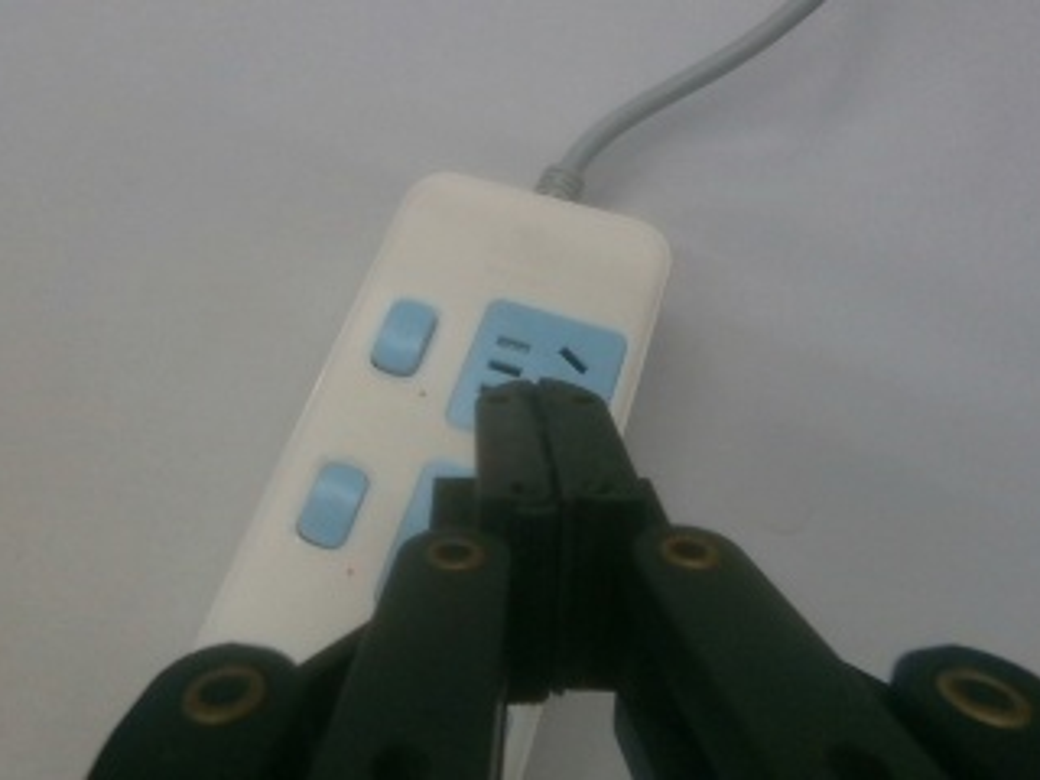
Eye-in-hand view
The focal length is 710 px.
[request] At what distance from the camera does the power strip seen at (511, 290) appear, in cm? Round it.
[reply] Somewhere near 17 cm.
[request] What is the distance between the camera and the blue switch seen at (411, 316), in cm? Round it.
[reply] It's about 17 cm away.
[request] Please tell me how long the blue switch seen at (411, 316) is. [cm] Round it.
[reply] About 2 cm.
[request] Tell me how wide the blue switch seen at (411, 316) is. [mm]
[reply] Looks like 12 mm.
